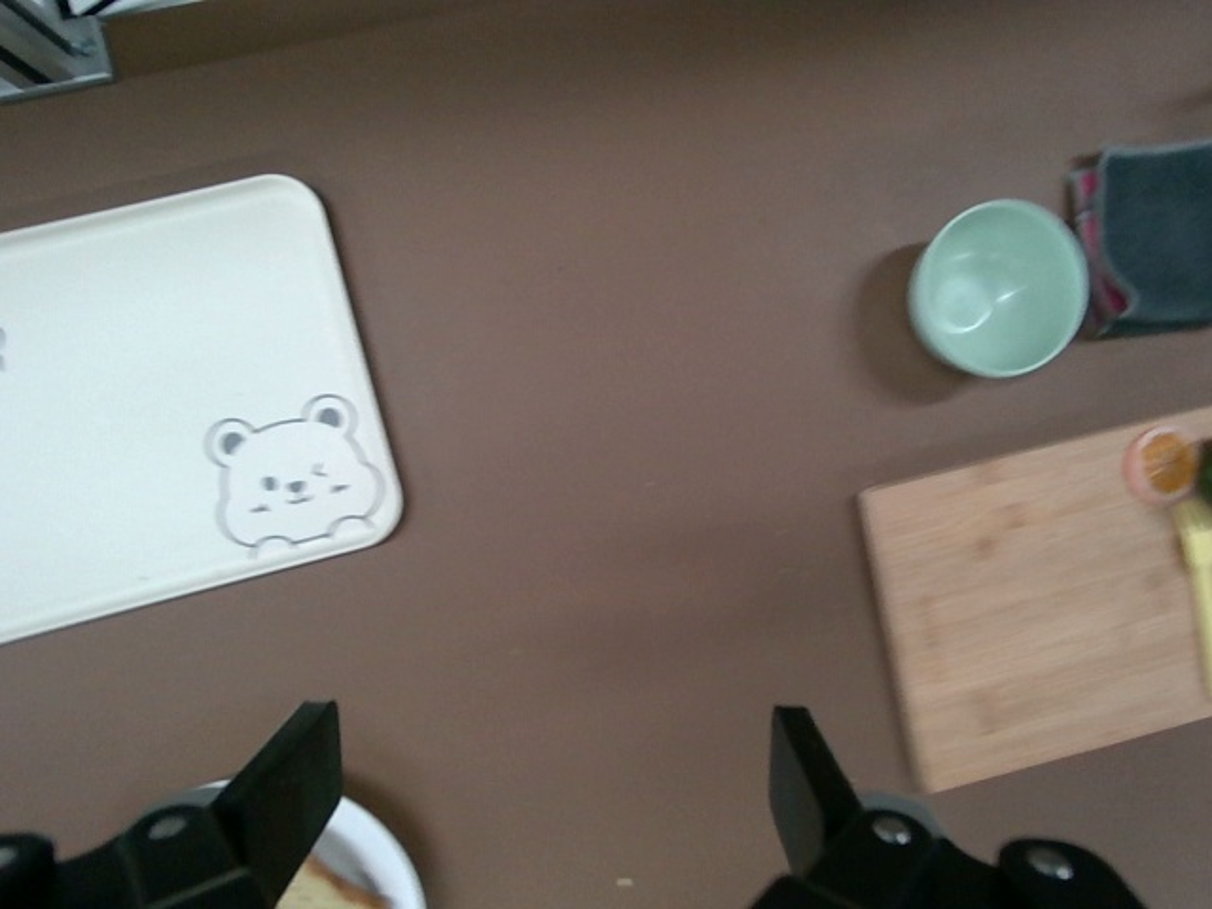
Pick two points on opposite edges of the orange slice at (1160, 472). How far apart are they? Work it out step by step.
Actual size ≈ 5.8 cm
Edges: (1160, 427), (1160, 502)
Size in the image = 502 − 427 = 75 px
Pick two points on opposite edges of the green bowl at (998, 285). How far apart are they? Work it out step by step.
Actual size ≈ 11.5 cm
Edges: (938, 236), (1065, 345)
Size in the image = √((1065 − 938)² + (345 − 236)²) = 167 px
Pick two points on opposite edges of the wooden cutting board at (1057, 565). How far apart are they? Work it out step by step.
Actual size ≈ 23.6 cm
Edges: (1029, 452), (1102, 744)
Size in the image = √((1102 − 1029)² + (744 − 452)²) = 301 px
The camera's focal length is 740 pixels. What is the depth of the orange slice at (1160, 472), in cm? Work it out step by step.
Distance = focal length × actual size ÷ size in the image = 740 × 5.8 ÷ 75 = 57.2 cm
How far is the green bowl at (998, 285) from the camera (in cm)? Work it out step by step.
Distance = focal length × actual size ÷ size in the image = 740 × 11.5 ÷ 167 = 51.0 cm
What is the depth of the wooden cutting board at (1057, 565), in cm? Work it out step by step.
Distance = focal length × actual size ÷ size in the image = 740 × 23.6 ÷ 301 = 58.0 cm
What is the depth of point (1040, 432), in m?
0.563
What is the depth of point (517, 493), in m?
0.535
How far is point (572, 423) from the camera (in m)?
0.536
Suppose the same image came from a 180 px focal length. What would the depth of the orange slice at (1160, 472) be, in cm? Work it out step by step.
Distance = focal length × actual size ÷ size in the image = 180 × 5.8 ÷ 75 = 13.9 cm
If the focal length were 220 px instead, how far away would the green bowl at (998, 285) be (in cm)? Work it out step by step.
Distance = focal length × actual size ÷ size in the image = 220 × 11.5 ÷ 167 = 15.1 cm
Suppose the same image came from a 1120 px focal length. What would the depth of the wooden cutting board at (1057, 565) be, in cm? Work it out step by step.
Distance = focal length × actual size ÷ size in the image = 1120 × 23.6 ÷ 301 = 87.8 cm
